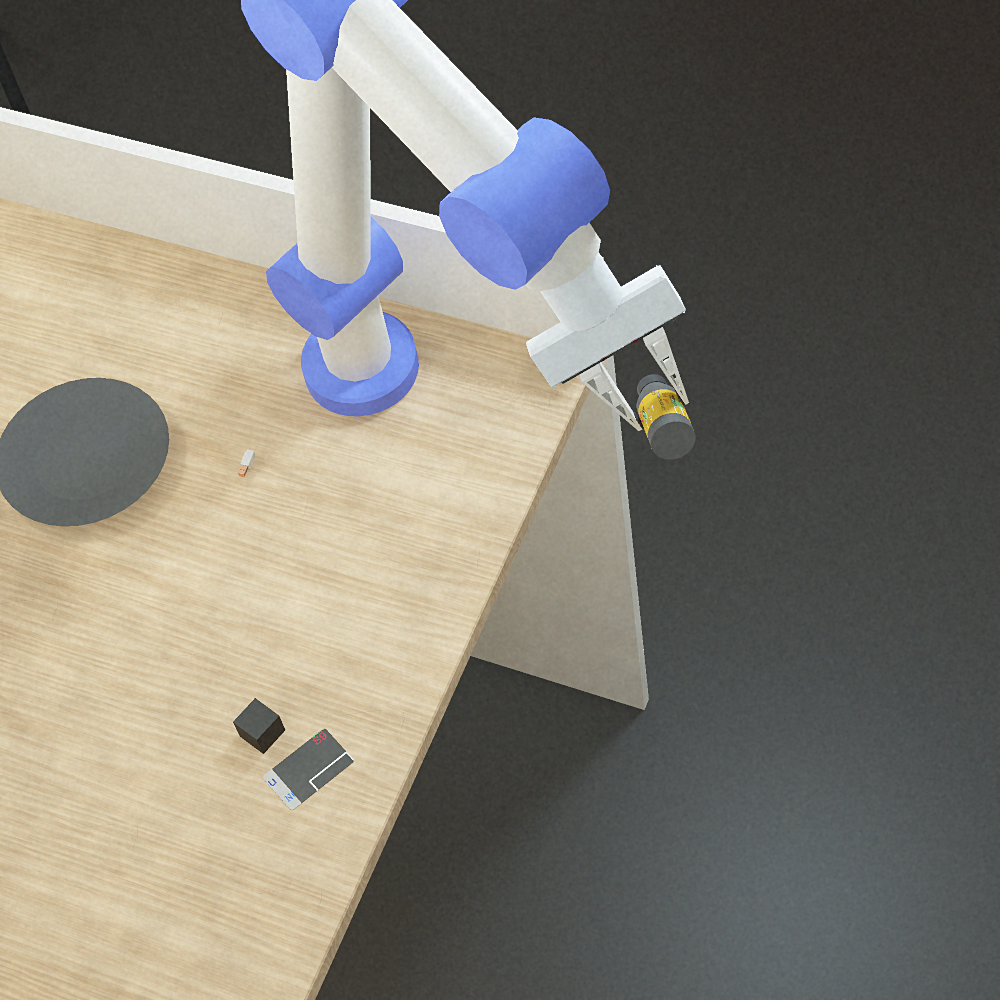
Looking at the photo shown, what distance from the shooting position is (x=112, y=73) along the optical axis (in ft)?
13.70

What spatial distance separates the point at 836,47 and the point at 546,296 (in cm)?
224.8

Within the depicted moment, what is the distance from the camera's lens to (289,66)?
1.95 metres

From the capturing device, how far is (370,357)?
2470 mm

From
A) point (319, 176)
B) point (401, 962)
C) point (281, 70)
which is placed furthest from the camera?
point (281, 70)

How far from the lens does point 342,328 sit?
237.1 centimetres

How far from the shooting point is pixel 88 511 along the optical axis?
2.47 m

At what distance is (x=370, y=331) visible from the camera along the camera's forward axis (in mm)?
2436

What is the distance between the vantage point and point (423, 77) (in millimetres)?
1883

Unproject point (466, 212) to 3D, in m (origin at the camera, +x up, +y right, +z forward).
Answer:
(0.253, -0.030, 1.866)

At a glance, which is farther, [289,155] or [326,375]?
[289,155]

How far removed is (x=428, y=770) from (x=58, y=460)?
99.7cm

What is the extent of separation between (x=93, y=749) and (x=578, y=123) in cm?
201.9

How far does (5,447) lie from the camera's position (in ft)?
8.28

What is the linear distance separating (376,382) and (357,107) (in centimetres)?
50.7

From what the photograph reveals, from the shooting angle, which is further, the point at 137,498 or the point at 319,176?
the point at 137,498

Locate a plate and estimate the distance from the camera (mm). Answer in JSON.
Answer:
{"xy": [82, 451], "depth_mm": 2524}

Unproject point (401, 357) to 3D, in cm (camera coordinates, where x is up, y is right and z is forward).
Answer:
(16.9, -11.7, 250.9)

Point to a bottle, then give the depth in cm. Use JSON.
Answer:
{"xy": [664, 418], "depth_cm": 201.7}
